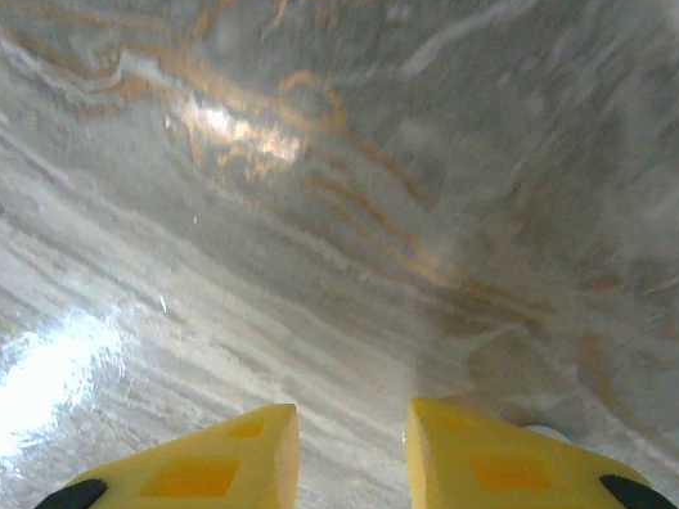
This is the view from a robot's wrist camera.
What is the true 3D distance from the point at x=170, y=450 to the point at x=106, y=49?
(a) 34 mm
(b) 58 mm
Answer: b
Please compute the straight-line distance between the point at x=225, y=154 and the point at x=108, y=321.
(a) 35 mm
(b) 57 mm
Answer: b
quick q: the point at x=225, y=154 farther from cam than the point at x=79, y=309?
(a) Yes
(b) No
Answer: b
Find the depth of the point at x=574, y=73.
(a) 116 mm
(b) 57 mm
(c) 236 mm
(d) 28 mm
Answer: b
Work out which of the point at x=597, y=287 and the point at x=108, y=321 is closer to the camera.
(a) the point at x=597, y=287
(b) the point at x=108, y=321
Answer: a
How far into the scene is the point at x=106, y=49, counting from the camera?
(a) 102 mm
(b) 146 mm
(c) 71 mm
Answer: c
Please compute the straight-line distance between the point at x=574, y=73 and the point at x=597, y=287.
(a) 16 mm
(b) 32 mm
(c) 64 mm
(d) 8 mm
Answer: b
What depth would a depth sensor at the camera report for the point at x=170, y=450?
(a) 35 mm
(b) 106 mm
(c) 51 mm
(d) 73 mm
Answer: d
